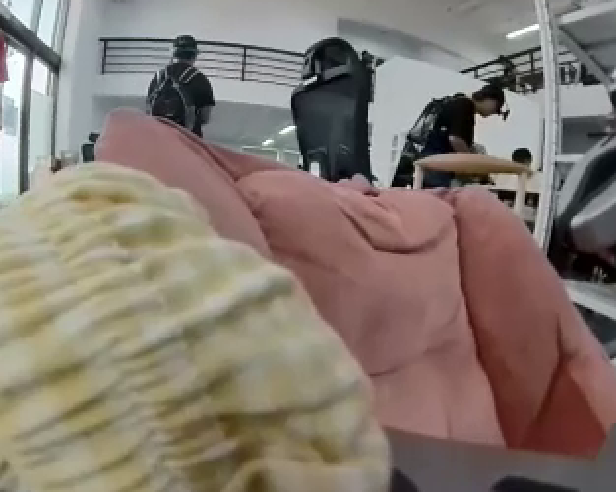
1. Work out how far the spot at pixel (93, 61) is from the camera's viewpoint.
4.39 m
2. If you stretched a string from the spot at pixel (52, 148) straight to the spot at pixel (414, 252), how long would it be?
5.86 m
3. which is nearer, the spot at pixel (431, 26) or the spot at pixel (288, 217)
the spot at pixel (288, 217)
